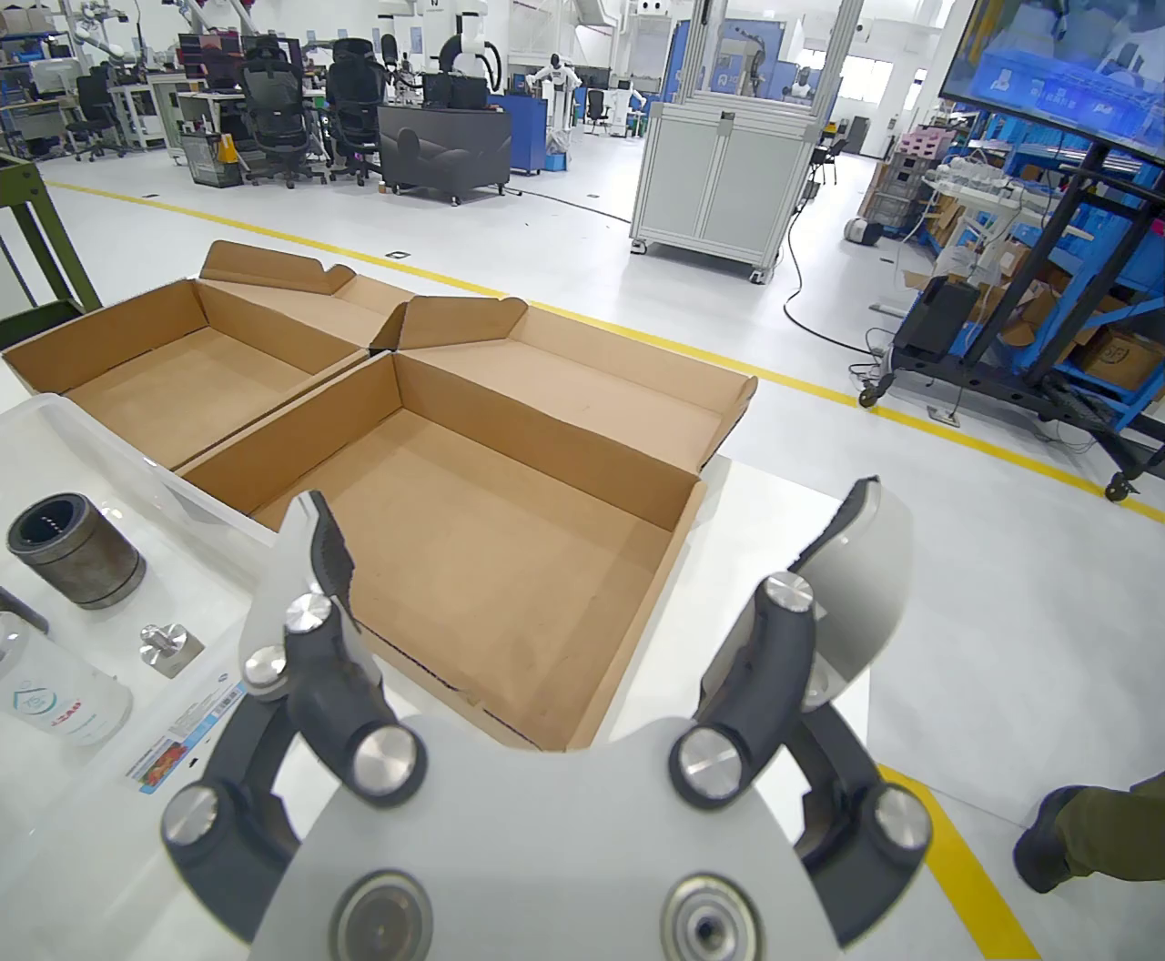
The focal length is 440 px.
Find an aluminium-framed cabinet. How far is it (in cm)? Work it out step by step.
Pixel: (719, 174)
Endpoints: (662, 101), (815, 145)
Apparent size = √((815 − 662)² + (145 − 101)²) = 159 px
Real size ≈ 79.0 cm
Distance = focal length × real size ÷ apparent size = 440 × 79.0 ÷ 159 = 218.6 cm
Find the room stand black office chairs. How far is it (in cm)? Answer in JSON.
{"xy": [274, 100], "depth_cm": 319.6}
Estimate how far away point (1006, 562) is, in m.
1.142
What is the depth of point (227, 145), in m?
3.240
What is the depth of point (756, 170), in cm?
214.5
